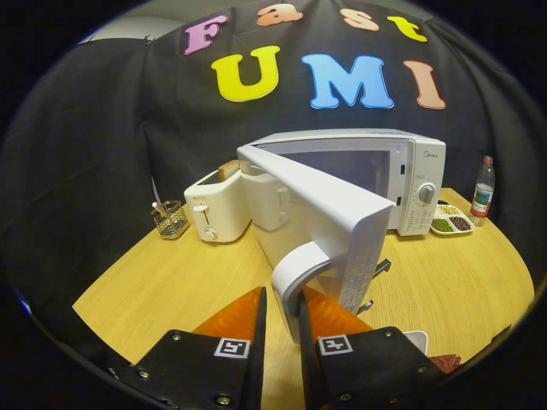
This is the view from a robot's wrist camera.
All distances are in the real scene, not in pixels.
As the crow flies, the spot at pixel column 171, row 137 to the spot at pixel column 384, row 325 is 1096 millimetres.
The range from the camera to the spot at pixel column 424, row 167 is 270 millimetres.
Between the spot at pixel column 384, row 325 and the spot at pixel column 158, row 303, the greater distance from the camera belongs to the spot at pixel column 158, row 303.
